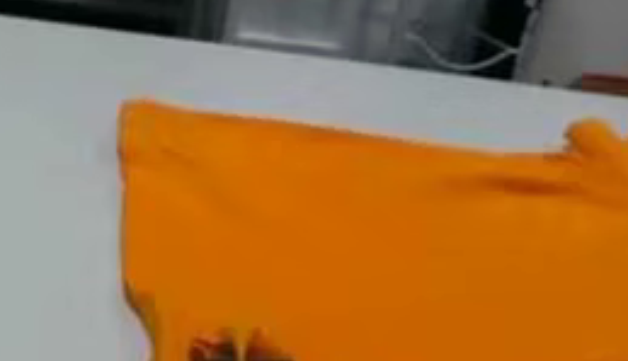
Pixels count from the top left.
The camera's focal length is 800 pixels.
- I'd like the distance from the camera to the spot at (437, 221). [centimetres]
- About 46.0 centimetres.
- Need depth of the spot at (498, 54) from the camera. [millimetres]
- About 2023 millimetres.
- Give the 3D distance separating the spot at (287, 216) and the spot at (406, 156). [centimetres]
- About 12.3 centimetres.
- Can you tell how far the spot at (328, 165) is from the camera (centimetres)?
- About 48.2 centimetres.
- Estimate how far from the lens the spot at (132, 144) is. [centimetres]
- About 44.4 centimetres.
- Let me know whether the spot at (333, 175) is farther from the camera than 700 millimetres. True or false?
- False.
